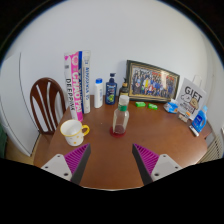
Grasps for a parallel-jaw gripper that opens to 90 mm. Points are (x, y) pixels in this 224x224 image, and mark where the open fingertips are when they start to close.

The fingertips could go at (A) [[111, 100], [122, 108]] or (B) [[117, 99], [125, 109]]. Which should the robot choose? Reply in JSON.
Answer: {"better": "B", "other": "slips"}

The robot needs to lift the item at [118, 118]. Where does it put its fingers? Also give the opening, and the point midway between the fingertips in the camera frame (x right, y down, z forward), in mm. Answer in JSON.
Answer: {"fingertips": [[115, 103], [130, 106]], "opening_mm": 59, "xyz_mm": [43, -27, 349]}

